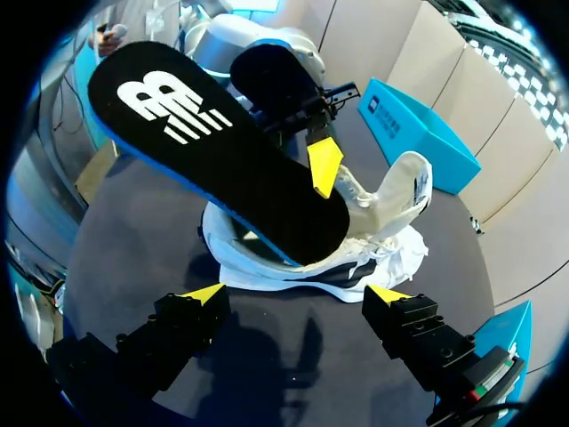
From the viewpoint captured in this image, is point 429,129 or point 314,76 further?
point 429,129

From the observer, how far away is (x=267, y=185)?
0.325 feet

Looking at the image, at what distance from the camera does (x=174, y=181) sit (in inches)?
10.15

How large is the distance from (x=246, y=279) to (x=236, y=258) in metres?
0.060

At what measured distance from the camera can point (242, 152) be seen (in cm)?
8.8

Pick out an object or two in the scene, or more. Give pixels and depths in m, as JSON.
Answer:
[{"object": "insole", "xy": [223, 151], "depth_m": 0.078}]

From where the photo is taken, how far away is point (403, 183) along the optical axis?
0.144m

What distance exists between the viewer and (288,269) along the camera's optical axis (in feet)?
0.463

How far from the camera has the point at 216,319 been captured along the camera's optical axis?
84 millimetres

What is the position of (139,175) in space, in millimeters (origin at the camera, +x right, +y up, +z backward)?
(-289, 79, -246)

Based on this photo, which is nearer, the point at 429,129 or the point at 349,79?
the point at 429,129

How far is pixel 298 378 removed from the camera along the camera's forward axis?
0.156 metres

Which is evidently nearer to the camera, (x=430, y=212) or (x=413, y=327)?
(x=413, y=327)

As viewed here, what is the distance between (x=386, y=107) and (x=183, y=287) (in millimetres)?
591

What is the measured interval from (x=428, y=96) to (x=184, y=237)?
235.1 centimetres

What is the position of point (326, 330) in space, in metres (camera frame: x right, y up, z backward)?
(0.036, -0.134, -0.195)

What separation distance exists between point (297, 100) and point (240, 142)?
109mm

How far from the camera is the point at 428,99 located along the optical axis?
1.358 m
